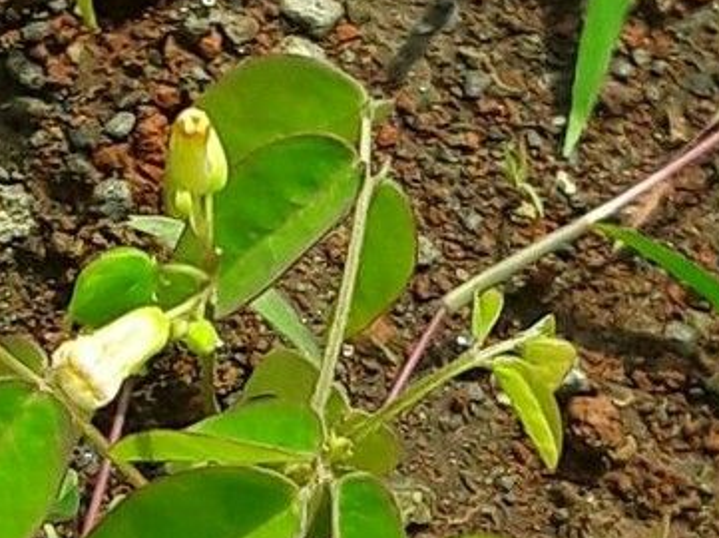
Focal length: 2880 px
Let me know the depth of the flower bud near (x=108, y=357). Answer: 34.1 cm
